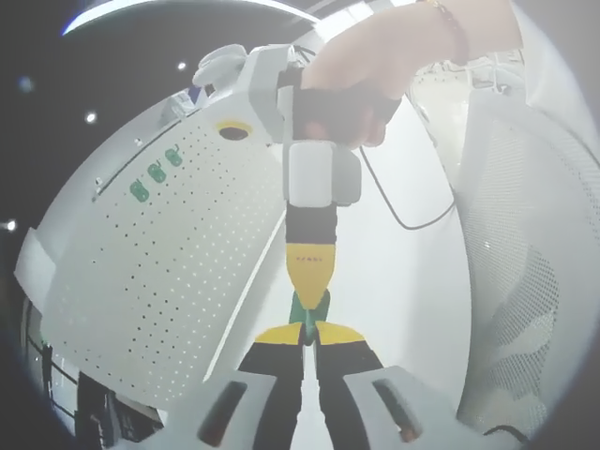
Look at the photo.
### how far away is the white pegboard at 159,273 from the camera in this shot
approximately 28.2 centimetres

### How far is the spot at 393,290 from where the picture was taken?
approximately 23.7 centimetres

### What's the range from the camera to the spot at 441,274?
approximately 20.5 centimetres

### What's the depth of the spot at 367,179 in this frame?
approximately 43.7 centimetres

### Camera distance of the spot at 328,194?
approximately 8.8 centimetres

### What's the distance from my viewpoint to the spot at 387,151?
approximately 46.4 centimetres

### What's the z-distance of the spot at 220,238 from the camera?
approximately 39.5 centimetres

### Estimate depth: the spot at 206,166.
approximately 38.6 centimetres

